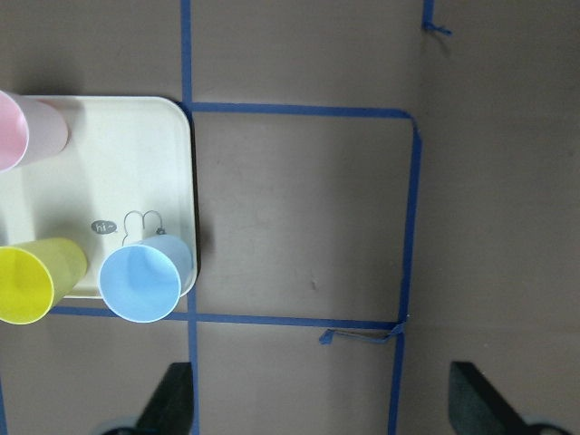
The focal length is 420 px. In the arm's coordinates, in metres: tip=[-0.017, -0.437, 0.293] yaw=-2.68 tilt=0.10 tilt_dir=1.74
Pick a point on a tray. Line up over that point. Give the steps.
Tray: pixel (123, 162)
Going straight down, the gripper lands at: (312, 216)
Offset right in the image ≈ -0.197 m
Offset up in the image ≈ 0.059 m
Image right, in the arm's axes = (cos(yaw), sin(yaw)) = (cos(-2.68), sin(-2.68)) = (-0.895, -0.445)
Image up, in the arm's axes = (-sin(yaw), cos(yaw)) = (0.445, -0.895)
Move = offset right × image right + offset up × image up = -0.197 × (-0.895, -0.445) + 0.059 × (0.445, -0.895) = (0.203, 0.035) m
Target = tip + move = (-0.017, -0.437) + (0.203, 0.035) = (0.186, -0.402) m
Distance to move = √(0.203² + 0.035²) = 0.206 m
Lined up to begin with (within 0.02 m)? 0.206 ≥ 0.02, so no
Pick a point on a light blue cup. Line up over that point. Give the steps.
Light blue cup: pixel (143, 275)
Going straight down, the gripper lands at: (312, 216)
Offset right in the image ≈ -0.173 m
Offset up in the image ≈ -0.053 m
Image right, in the arm's axes = (cos(yaw), sin(yaw)) = (cos(-2.68), sin(-2.68)) = (-0.895, -0.445)
Image up, in the arm's axes = (-sin(yaw), cos(yaw)) = (0.445, -0.895)
Move = offset right × image right + offset up × image up = -0.173 × (-0.895, -0.445) + (-0.053) × (0.445, -0.895) = (0.131, 0.124) m
Target = tip + move = (-0.017, -0.437) + (0.131, 0.124) = (0.114, -0.313) m
Distance to move = √(0.131² + 0.124²) = 0.180 m
Lined up to begin with (within 0.02 m)? 0.180 ≥ 0.02, so no
